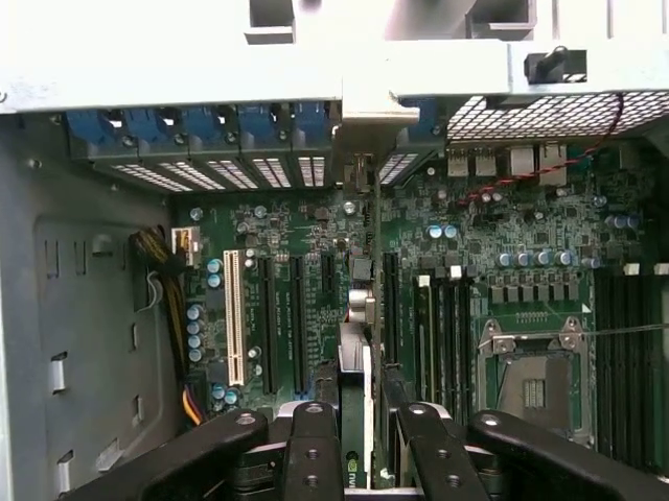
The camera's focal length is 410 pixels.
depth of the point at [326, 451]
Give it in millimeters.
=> 85
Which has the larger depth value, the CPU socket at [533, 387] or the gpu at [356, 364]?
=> CPU socket
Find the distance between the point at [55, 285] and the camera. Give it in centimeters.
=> 15.3
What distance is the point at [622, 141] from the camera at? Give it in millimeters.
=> 250
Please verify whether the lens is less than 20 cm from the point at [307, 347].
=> no
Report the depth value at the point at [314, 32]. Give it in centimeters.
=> 28.7
